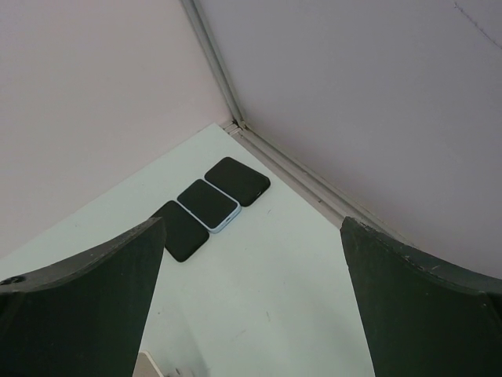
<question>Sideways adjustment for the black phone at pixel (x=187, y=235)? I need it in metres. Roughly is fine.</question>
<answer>0.12m left, approximately.</answer>
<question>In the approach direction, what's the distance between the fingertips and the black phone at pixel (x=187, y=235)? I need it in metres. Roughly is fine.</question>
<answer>Around 0.21m to go.</answer>
